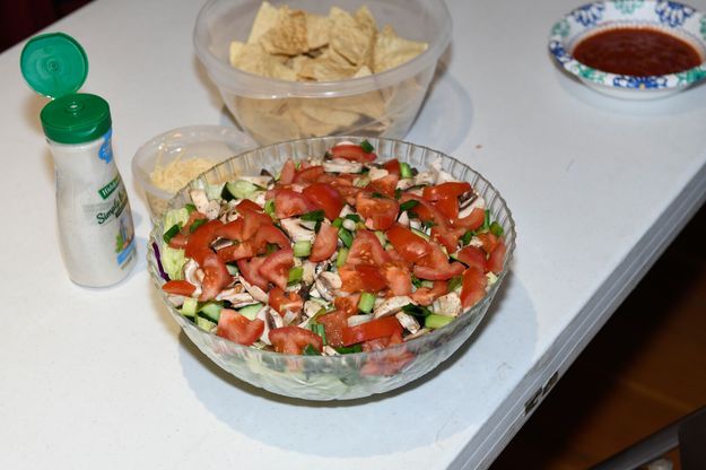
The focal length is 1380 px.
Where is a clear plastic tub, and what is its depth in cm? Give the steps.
Pixel: (183, 151)
Endpoints: (138, 181), (236, 130)
Size in pixels = √((236 − 138)² + (181 − 130)²) = 110 px
Real size ≈ 9.8 cm
Distance = focal length × real size / size in pixels = 1380 × 9.8 / 110 = 122.9 cm
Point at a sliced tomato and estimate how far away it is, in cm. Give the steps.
Pixel: (372, 330)
Endpoints: (343, 337), (400, 324)
Size in pixels = √((400 − 343)² + (337 − 324)²) = 58 px
Real size ≈ 4.0 cm
Distance = focal length × real size / size in pixels = 1380 × 4.0 / 58 = 95.2 cm
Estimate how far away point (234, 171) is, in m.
1.133
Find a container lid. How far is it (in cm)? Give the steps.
Pixel: (76, 119)
Endpoints: (42, 122), (110, 114)
Size in pixels = √((110 − 42)² + (122 − 114)²) = 68 px
Real size ≈ 5.1 cm
Distance = focal length × real size / size in pixels = 1380 × 5.1 / 68 = 103.5 cm
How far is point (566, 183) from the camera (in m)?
1.217
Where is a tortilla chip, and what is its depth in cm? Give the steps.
Pixel: (259, 61)
Endpoints: (231, 49), (296, 77)
Size in pixels = √((296 − 231)² + (77 − 49)²) = 71 px
Real size ≈ 6.4 cm
Distance = focal length × real size / size in pixels = 1380 × 6.4 / 71 = 124.4 cm
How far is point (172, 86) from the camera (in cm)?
136.7
